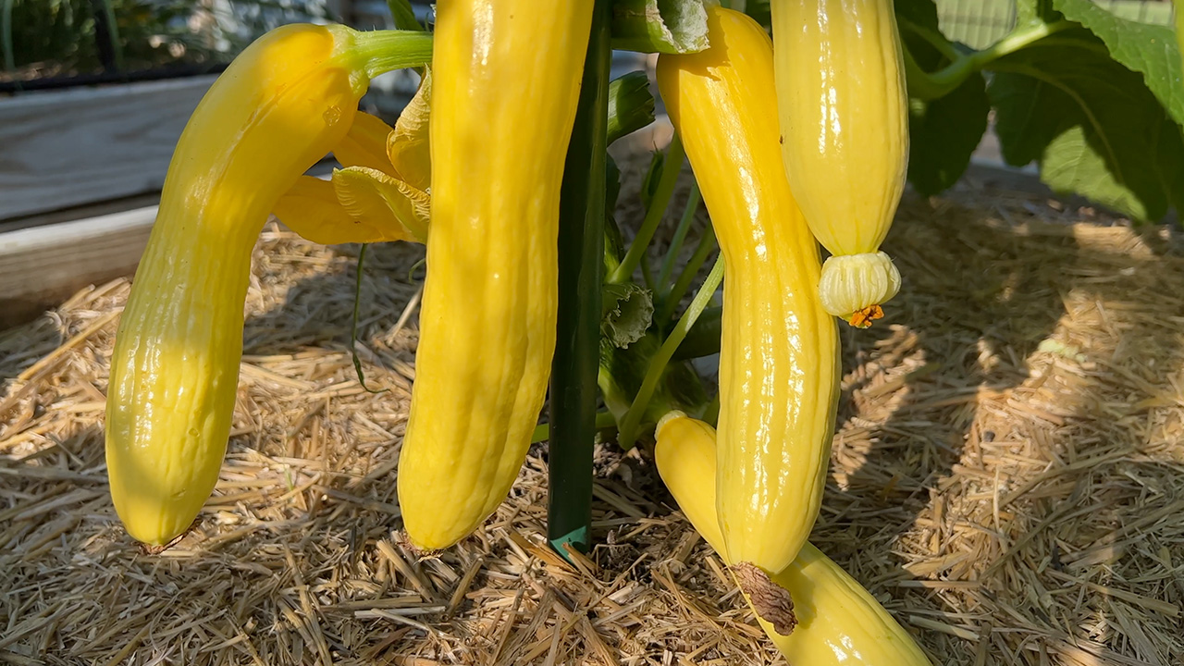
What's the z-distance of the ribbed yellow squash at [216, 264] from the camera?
About 40.7 centimeters.
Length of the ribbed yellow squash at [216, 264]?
Looks like 18.7 centimeters.
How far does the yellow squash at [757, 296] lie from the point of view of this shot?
39.8 centimeters, roughly.
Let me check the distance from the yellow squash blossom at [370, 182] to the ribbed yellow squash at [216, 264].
Best guess: 6.4 centimeters.
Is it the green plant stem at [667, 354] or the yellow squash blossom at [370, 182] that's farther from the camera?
The green plant stem, by depth.
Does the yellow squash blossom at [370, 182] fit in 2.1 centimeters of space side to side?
Nope.
